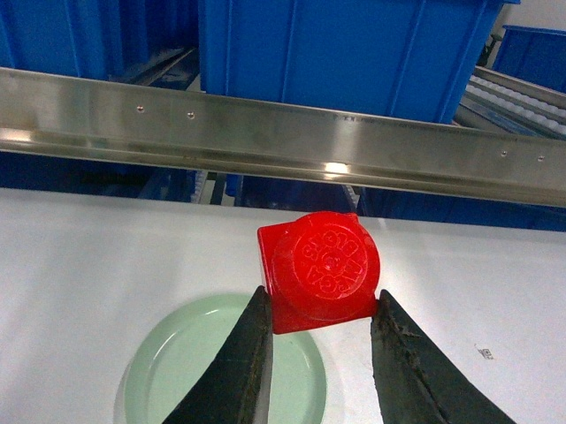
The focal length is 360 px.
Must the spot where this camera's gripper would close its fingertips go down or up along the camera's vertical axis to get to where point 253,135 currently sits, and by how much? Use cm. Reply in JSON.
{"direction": "up", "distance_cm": 12.6}

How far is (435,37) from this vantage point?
39.6cm

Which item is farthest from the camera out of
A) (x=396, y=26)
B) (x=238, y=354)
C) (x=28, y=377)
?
(x=396, y=26)

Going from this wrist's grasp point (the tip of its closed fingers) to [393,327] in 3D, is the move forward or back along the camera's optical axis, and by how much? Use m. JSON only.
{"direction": "back", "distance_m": 0.021}

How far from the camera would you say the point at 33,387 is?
314 mm

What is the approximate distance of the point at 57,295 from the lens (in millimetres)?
386

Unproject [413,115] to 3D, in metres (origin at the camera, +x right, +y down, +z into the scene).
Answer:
(0.159, -0.133, 0.450)

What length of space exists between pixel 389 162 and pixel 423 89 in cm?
9.9

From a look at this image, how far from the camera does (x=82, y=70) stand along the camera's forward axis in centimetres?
38.7

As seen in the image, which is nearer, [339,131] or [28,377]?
[28,377]

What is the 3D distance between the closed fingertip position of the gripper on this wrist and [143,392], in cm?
29.3

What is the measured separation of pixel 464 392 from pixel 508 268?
1.860 feet

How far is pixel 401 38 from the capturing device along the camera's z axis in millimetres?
394

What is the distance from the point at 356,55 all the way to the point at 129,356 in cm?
40.6

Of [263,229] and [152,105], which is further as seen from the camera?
[152,105]

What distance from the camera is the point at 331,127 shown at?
436 mm

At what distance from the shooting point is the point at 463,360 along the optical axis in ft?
1.328

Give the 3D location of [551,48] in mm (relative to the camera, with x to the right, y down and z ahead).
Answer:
(844, -551, 1126)

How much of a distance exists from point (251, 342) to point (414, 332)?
0.036 m

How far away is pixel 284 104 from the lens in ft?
1.368

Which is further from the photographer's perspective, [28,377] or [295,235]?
[28,377]

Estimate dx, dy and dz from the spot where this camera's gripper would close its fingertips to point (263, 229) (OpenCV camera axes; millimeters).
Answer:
(-17, -20, 3)

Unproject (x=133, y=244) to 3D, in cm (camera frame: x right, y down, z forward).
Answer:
(-20.3, 3.3, 45.7)

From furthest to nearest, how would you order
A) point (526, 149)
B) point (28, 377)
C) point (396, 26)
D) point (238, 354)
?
point (526, 149) > point (396, 26) > point (28, 377) > point (238, 354)

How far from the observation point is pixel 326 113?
1.395 feet

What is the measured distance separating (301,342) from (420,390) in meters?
0.321
